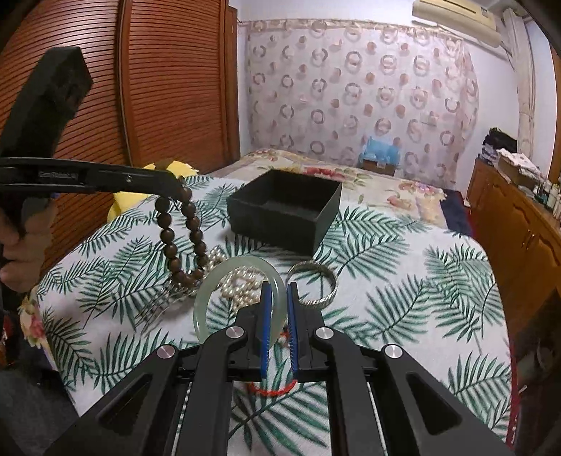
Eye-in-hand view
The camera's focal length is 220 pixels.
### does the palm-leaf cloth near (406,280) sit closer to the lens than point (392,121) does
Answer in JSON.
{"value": true}

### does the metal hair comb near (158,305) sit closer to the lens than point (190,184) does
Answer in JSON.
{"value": true}

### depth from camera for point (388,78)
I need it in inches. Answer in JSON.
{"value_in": 57.8}

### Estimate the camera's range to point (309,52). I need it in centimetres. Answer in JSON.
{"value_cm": 160.1}

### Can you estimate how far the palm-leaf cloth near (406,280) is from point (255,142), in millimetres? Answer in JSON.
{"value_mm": 2365}

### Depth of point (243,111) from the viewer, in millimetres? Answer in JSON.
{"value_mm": 2156}

